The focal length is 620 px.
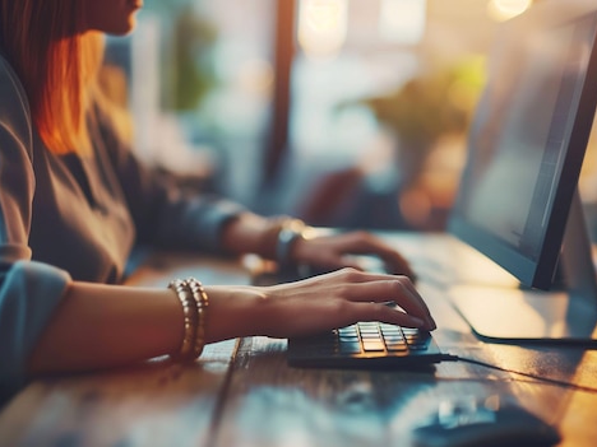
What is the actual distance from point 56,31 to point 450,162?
278cm

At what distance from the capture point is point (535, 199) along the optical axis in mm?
714

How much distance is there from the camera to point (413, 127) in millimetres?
3074

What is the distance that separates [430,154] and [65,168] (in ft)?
8.35

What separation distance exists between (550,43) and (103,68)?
2289mm

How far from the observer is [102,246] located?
2.78 ft

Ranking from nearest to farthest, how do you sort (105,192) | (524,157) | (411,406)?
(411,406), (524,157), (105,192)

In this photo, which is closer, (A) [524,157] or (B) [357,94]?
(A) [524,157]

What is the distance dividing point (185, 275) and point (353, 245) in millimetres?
288

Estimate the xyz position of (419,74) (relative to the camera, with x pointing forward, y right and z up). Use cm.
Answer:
(332, 65, 81)

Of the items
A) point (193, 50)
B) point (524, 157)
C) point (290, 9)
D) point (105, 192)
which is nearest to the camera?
point (524, 157)

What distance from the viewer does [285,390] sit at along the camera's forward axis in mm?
573

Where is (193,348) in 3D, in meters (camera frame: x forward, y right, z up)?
(0.62, -0.11, -0.13)

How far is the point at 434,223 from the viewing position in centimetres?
325

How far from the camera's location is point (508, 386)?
1.97 feet

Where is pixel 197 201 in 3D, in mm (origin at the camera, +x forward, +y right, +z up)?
(1284, -210, 45)

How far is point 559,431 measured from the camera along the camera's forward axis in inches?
20.0

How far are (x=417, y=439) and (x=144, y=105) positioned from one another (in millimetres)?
2917

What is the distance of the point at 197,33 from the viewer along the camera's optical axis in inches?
158

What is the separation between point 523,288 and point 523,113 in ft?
0.97

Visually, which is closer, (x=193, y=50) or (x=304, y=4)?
(x=304, y=4)

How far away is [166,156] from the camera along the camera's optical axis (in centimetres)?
382

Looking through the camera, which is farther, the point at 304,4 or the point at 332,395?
the point at 304,4
